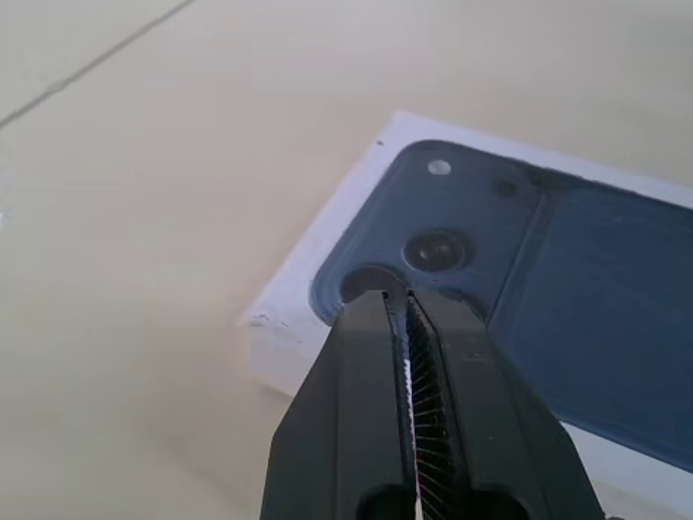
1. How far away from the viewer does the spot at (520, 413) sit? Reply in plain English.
The spot at (520, 413) sits about 6.7 centimeters away.
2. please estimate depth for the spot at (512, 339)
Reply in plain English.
I'd say 12.8 centimeters.
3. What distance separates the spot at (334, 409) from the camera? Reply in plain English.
Its depth is about 6.7 centimeters.
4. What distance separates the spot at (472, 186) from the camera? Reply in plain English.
I'd say 16.4 centimeters.
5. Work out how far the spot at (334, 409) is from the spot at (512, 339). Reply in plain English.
Somewhere around 7.2 centimeters.
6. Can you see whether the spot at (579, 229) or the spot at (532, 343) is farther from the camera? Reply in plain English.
The farther one is the spot at (579, 229).
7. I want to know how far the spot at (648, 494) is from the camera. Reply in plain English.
Depth: 10.3 centimeters.
